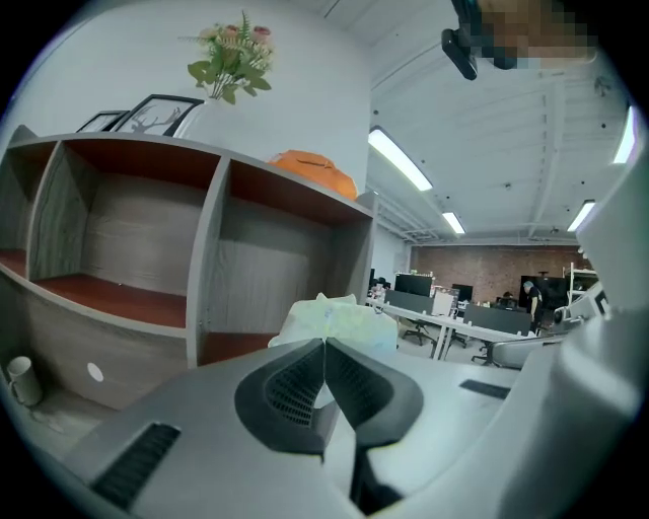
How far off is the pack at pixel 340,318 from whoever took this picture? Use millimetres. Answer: 122
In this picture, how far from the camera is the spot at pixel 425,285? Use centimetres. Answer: 212.7
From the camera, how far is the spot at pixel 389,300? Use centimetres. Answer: 254.2
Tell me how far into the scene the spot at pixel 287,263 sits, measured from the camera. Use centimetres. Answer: 32.7
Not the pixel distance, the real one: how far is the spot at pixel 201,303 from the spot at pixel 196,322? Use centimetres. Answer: 3.3
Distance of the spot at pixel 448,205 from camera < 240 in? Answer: yes
